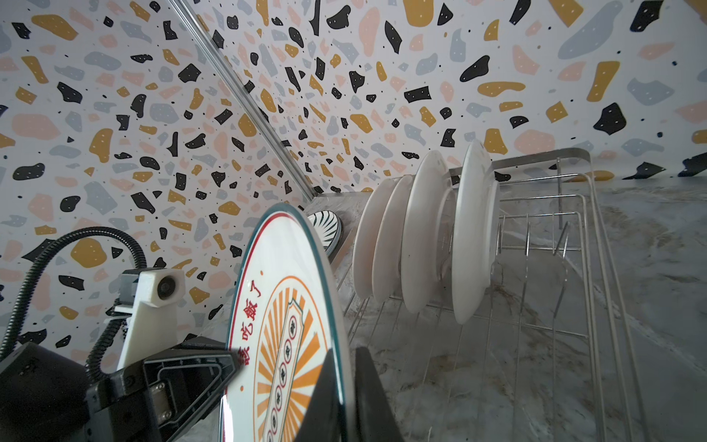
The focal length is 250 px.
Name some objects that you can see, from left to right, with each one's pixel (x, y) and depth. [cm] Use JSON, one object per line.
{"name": "white plate", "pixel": [286, 315], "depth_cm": 15.7}
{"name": "white plate", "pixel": [327, 225], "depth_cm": 64.9}
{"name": "white plate", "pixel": [367, 232], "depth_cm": 32.1}
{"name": "white plate", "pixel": [384, 267], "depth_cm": 28.8}
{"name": "white plate", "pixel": [428, 223], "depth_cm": 26.2}
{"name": "white plate", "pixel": [476, 222], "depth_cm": 22.4}
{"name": "metal dish rack", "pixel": [547, 353], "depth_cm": 27.2}

